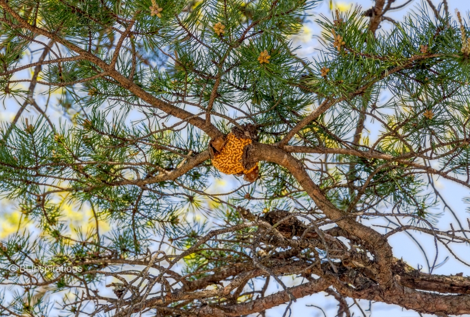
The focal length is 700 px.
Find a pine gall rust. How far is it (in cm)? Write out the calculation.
Position in the image: (232, 156)
Edges: (228, 174), (236, 137)
Span in the image = √((236 − 228)² + (174 − 137)²) = 38 px
True span ≈ 4.8 cm
Distance = focal length × true span / span in the image = 700 × 4.8 / 38 = 88.4 cm
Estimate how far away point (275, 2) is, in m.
0.74
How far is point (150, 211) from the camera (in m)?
1.14
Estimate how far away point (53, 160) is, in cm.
99.7
